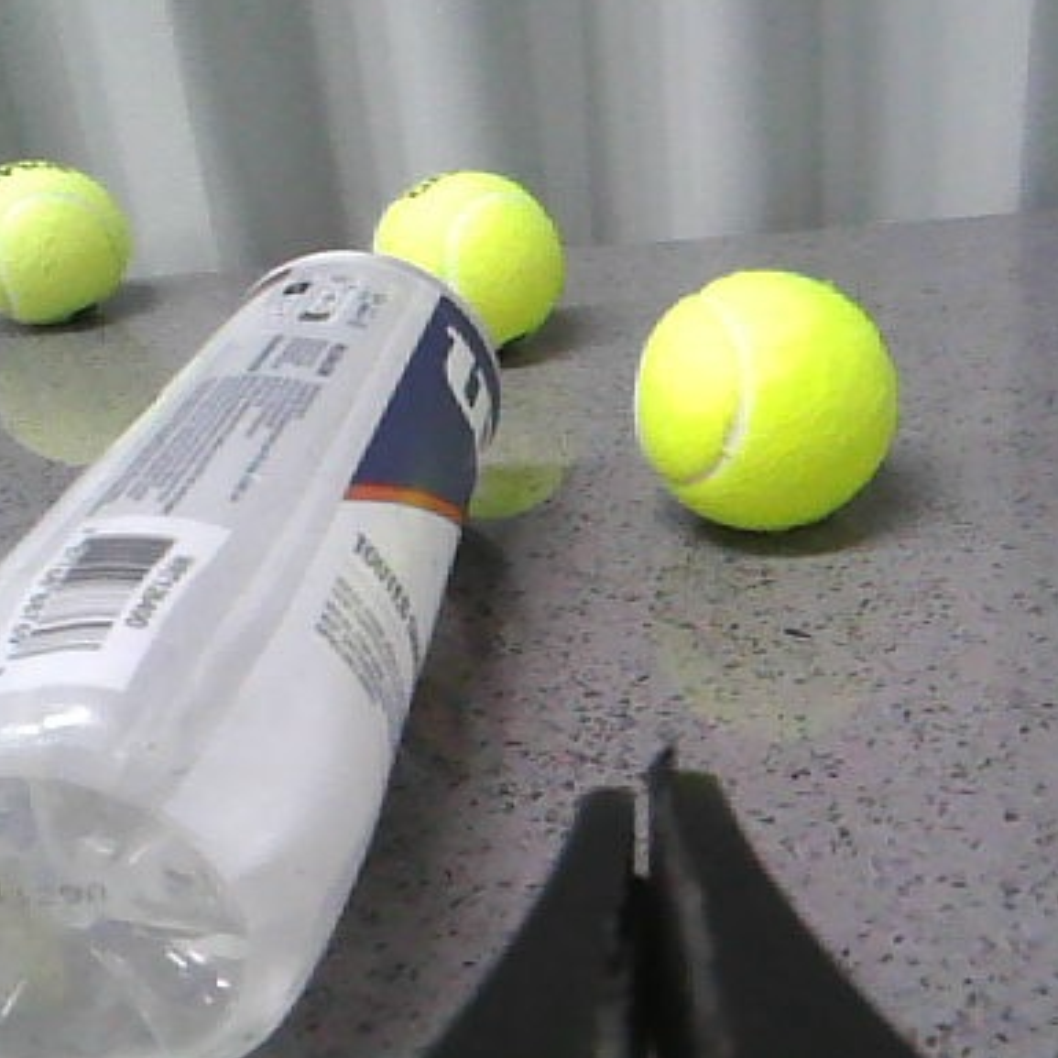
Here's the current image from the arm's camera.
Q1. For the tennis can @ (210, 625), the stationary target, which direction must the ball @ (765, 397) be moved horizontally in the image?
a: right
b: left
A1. b

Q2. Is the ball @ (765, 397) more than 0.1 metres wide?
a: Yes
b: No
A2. b

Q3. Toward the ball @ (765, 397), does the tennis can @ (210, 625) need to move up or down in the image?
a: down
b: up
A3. b

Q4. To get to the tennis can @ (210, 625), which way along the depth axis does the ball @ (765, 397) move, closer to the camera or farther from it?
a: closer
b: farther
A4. a

